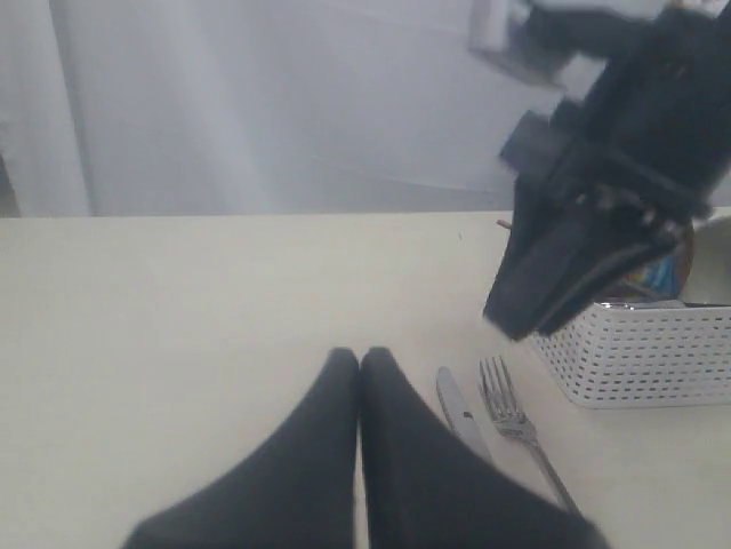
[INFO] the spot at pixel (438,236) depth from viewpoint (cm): 66.0
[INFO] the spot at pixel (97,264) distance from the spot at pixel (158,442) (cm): 26.6
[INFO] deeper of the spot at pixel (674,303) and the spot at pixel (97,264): spot at pixel (97,264)
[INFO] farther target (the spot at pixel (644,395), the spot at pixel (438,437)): spot at pixel (644,395)
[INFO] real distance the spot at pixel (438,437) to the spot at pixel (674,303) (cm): 36.5
